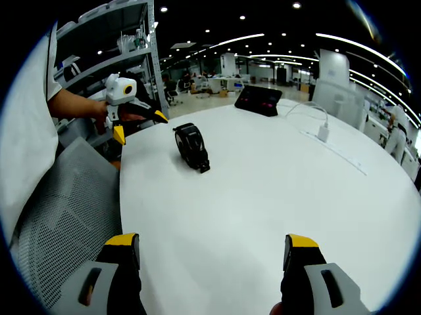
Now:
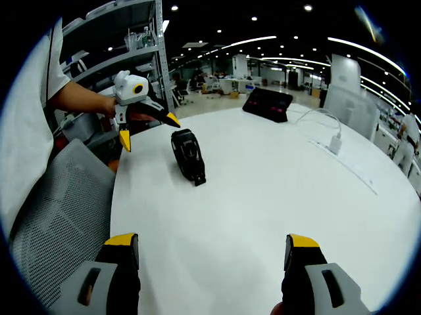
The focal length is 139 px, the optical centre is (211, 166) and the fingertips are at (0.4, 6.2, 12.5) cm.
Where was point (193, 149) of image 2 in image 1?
[198, 139]
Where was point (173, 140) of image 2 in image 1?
[177, 133]
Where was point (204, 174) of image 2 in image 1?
[208, 161]
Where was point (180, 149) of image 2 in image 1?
[185, 140]
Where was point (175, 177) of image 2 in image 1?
[179, 168]
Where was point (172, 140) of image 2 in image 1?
[176, 134]
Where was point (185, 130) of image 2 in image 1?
[188, 124]
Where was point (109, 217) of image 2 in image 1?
[116, 213]
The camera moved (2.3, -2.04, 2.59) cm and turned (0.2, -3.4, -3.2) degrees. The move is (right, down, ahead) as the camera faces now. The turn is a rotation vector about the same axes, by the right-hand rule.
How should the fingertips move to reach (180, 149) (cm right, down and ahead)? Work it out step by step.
In image 1: (185, 140)
Lens distortion: small
With the camera's turn undone = (185, 140) rotated by (-0.2, 3.4, 3.2) degrees = (195, 140)
Shift in x = 195 - 180 = 15 px
Pixels from centre = 195 - 211 = -16 px
Depth = (focal length * move right - pixels from centre * move ahead) / shift = (139 * 2.3 - (-16) * 2.59) / 15 = (319.7 - (-41.44)) / 15 = 361.14 / 15 = 24.1 cm
Right of the camera = (x - centre x) * depth / focal length = (180 - 211) * 24.1 / 139 = -5.4 cm
Down from the camera = (y - centre y) * depth / focal length = (149 - 166) * 24.1 / 139 = -2.9 cm
From the fingertips = (right, down, depth) - fingertips = (-5.4, -2.9, 24.1) - (0.4, 6.2, 12.5) = (-5.8, -9.1, 11.6) cm
Between the fingers? no
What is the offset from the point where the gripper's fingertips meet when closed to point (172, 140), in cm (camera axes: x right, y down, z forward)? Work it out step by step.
In image 1: (176, 134)
Lens distortion: too large to triangulate
Depth by eye ~ 26.7 cm
Right of the camera ~ -8.0 cm
Down from the camera ~ -5.2 cm
From the fingertips = (right, down, depth) - fingertips = (-8.0, -5.2, 26.7) - (0.4, 6.2, 12.5) = (-8.4, -11.4, 14.2) cm
Between the fingers? no
